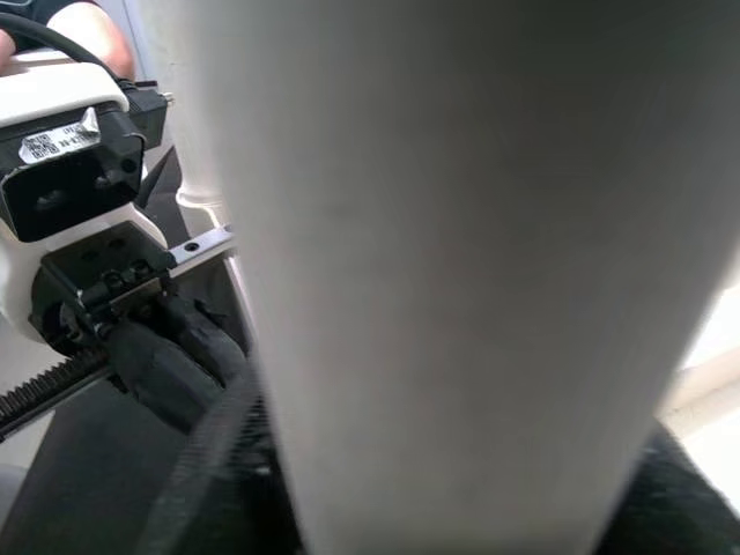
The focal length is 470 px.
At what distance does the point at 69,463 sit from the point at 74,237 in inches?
6.80

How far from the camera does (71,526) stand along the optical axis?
244 mm

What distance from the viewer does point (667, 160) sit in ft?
0.154

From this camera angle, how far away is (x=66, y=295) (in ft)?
0.530

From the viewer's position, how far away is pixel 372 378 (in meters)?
0.061

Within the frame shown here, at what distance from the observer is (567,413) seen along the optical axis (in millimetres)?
61

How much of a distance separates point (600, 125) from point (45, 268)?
0.177 metres

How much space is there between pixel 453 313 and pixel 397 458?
0.024 m

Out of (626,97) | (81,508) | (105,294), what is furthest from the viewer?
(81,508)

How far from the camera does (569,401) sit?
6.0 centimetres

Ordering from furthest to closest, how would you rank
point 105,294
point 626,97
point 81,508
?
1. point 81,508
2. point 105,294
3. point 626,97

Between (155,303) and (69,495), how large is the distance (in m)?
0.160

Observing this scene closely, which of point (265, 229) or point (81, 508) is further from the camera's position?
point (81, 508)

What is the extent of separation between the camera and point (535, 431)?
62mm

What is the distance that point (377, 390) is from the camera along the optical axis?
0.201 feet

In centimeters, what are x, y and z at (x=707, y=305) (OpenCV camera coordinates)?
(4.2, 0.4, 5.8)

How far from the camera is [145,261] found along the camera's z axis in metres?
0.170

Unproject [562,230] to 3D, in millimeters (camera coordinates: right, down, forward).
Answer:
(21, -4, 50)

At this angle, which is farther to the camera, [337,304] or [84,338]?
[84,338]

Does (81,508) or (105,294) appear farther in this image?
(81,508)

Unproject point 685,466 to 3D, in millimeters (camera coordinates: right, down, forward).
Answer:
(45, 28, 67)

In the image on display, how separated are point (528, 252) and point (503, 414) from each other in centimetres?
2.3
